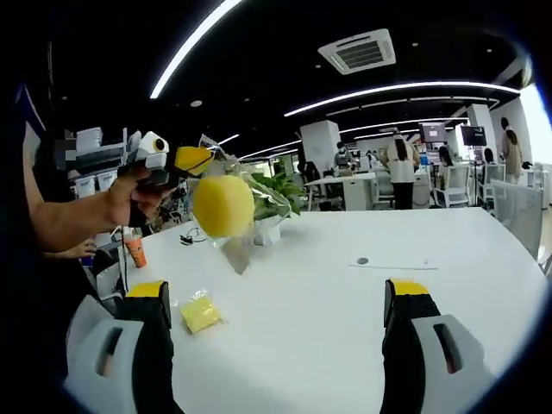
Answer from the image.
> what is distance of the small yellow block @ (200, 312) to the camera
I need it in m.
0.337 m
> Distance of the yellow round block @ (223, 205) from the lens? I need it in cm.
18.9 cm
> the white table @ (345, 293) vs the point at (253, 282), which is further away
the point at (253, 282)
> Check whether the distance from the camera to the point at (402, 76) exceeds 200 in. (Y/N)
N
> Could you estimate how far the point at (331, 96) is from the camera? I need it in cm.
339.4 cm
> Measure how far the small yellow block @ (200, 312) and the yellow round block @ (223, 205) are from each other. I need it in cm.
31.5 cm
